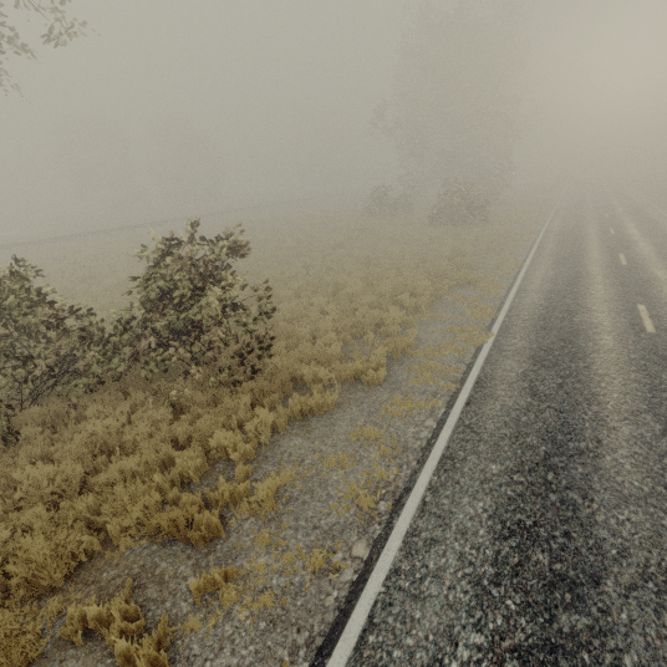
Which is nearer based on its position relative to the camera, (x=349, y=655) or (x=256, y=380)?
(x=349, y=655)

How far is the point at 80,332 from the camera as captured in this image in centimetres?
817

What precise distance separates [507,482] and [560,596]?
1.68m

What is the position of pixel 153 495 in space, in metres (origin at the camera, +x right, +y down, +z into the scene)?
(-2.55, 2.30, 5.87)

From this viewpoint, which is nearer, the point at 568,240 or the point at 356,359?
the point at 356,359

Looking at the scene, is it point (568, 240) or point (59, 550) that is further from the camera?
point (568, 240)

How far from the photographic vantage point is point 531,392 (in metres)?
7.79

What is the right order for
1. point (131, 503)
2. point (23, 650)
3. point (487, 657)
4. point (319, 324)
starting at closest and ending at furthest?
point (487, 657), point (23, 650), point (131, 503), point (319, 324)

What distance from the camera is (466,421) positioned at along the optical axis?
7232 mm

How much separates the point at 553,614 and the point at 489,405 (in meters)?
3.92

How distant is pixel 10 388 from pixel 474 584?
1031 cm

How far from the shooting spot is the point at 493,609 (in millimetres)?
4176

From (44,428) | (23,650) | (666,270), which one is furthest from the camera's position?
(666,270)

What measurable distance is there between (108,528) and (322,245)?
1996 centimetres

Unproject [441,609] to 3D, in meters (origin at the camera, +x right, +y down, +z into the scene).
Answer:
(1.15, 2.91, 4.26)

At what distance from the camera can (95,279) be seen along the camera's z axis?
66.0ft

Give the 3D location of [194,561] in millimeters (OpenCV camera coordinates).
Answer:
(-1783, 2946, 5338)

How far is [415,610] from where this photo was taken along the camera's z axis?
14.1 ft

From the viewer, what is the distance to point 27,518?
5761 mm

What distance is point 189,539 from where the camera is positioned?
5.67 m
